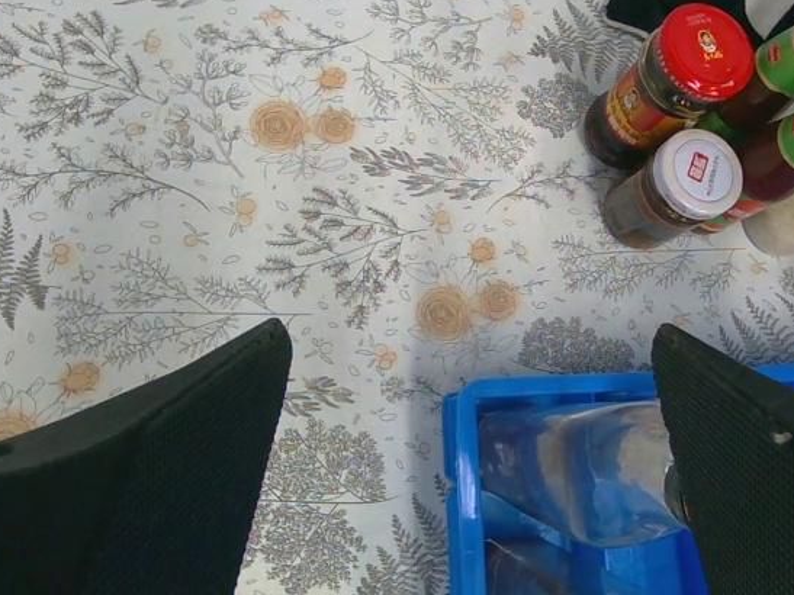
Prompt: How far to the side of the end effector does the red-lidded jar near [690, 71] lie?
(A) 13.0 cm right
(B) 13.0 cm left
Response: A

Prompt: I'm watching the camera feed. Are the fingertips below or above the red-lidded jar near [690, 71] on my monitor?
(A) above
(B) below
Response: B

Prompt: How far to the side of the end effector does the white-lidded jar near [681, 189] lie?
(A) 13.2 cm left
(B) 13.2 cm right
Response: B

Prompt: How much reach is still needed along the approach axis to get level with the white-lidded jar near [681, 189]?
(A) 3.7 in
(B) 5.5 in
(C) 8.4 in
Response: C

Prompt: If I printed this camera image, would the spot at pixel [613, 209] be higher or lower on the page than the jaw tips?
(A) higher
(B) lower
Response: A

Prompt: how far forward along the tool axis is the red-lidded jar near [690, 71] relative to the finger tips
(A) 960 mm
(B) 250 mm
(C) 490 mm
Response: B

